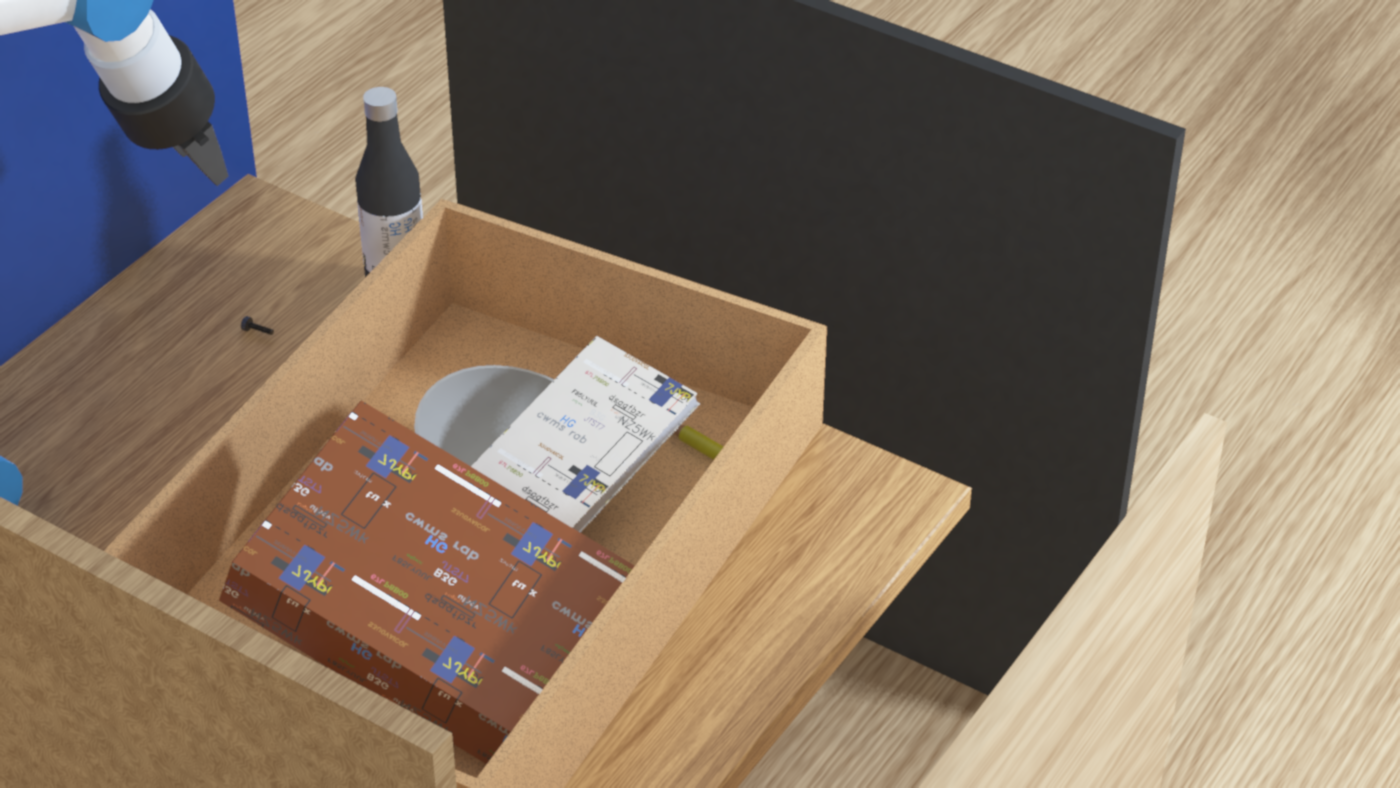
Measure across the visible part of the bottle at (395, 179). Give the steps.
True size ≈ 5.8 cm
Edges: (355, 183), (418, 177)
Size in pixels = √((418 - 355)² + (183 - 177)²) = 63 px
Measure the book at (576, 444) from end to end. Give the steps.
True size ≈ 16.6 cm
Edges: (526, 499), (649, 366)
Size in pixels = √((649 - 526)² + (499 - 366)²) = 181 px
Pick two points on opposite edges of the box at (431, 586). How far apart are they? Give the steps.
True size ≈ 26.2 cm
Edges: (284, 496), (560, 665)
Size in pixels = √((560 - 284)² + (665 - 496)²) = 324 px
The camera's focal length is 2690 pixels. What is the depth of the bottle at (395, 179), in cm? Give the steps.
Depth = focal length · true size / size in pixels = 2690 · 5.8 / 63 = 247.7 cm
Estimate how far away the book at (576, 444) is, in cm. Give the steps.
Depth = focal length · true size / size in pixels = 2690 · 16.6 / 181 = 246.7 cm
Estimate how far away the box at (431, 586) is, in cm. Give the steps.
Depth = focal length · true size / size in pixels = 2690 · 26.2 / 324 = 217.5 cm
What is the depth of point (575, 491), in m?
2.305
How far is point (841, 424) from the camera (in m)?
3.010
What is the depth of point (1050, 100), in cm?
257.4
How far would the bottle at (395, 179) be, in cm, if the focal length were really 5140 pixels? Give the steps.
Depth = focal length · true size / size in pixels = 5140 · 5.8 / 63 = 473.2 cm
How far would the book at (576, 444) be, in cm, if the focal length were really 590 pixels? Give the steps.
Depth = focal length · true size / size in pixels = 590 · 16.6 / 181 = 54.1 cm
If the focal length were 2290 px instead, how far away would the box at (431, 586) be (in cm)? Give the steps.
Depth = focal length · true size / size in pixels = 2290 · 26.2 / 324 = 185.2 cm
